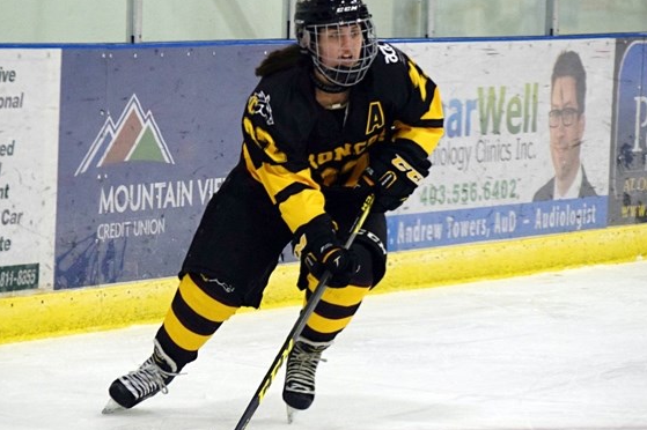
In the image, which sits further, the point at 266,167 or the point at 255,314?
the point at 255,314

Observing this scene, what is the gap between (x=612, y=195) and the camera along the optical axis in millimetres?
14608

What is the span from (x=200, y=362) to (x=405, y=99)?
2023mm

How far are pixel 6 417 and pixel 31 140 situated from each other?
2.17 metres

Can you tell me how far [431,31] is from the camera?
13.7 m

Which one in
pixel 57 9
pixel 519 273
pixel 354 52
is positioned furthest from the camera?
pixel 519 273

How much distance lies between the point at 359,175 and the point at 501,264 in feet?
16.6

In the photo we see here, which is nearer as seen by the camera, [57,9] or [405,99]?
[405,99]

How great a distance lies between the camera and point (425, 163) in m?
8.39

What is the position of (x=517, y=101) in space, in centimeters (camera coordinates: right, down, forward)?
(83, -49, 1377)

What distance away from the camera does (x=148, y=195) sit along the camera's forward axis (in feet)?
37.3

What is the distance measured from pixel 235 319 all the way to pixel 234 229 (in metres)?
3.25

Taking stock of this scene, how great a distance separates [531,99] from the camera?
13.9m

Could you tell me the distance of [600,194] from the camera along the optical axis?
1451 centimetres

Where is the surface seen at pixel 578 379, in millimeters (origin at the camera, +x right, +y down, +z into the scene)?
(780, 505, 9846)

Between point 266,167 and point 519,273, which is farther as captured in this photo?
point 519,273

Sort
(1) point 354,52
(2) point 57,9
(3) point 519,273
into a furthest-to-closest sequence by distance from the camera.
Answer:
(3) point 519,273 > (2) point 57,9 > (1) point 354,52

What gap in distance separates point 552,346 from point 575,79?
11.8 ft

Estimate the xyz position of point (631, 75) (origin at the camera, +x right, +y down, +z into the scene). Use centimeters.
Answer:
(141, -64, 1476)

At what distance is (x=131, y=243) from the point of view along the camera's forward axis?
1128 cm

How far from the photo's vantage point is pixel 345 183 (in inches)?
337

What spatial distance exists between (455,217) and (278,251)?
4890 mm

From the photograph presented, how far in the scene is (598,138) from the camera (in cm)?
1449
